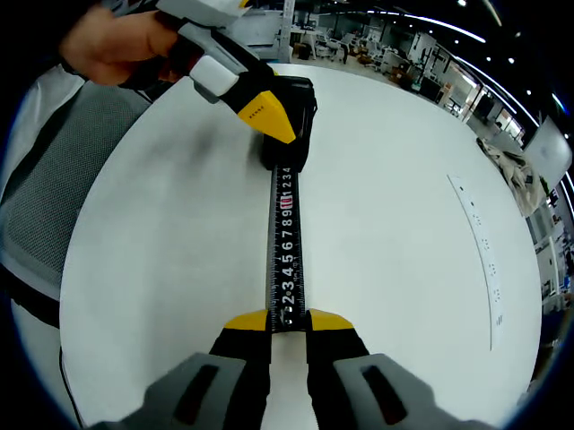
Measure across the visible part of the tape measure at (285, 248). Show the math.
Actual size ~ 2.2 cm
Opposite edges: (270, 249), (300, 248)
Size in the image = sqrt((300 - 270)**2 + (249 - 248)**2) = 30 px
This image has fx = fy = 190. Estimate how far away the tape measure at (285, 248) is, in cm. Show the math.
Depth = focal length * actual size / size in the image = 190 * 2.2 / 30 = 13.9 cm
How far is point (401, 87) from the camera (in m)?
2.79
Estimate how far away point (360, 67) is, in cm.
304.4
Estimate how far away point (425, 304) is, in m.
0.13
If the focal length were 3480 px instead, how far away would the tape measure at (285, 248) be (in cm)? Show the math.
Depth = focal length * actual size / size in the image = 3480 * 2.2 / 30 = 255.2 cm
